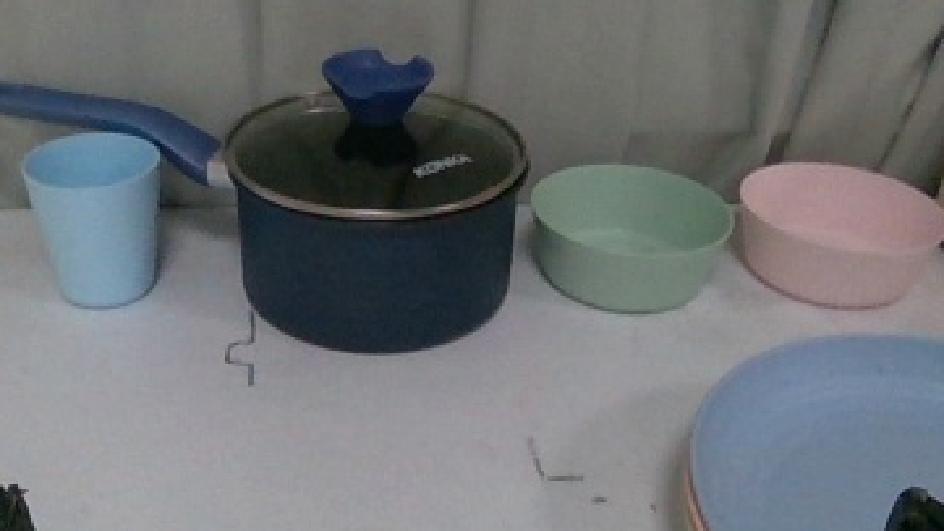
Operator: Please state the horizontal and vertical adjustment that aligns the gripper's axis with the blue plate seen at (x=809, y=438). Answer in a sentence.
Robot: Move the gripper 21.1 centimeters to the right and 24.2 centimeters down.
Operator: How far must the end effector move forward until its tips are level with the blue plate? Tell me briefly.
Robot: Roughly 30.9 centimeters ahead of the tips.
